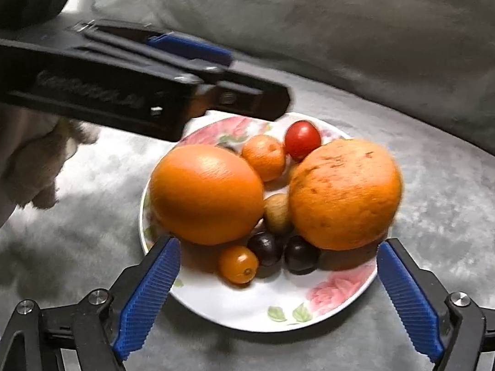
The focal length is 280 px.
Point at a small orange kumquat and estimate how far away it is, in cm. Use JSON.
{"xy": [238, 265], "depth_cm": 16.4}
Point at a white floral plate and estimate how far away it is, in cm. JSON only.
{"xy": [321, 310], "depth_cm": 14.3}
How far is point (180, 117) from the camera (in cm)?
7.6
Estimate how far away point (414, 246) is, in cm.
19.6
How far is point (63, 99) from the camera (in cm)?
6.2
